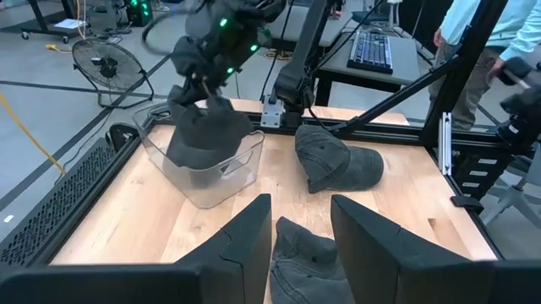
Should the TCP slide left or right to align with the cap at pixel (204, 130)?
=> Left.
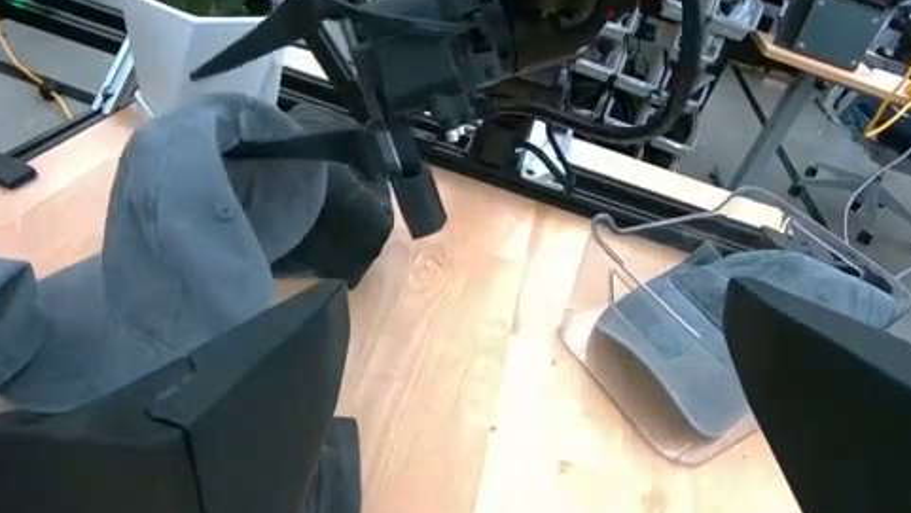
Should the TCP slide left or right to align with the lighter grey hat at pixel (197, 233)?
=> Left.
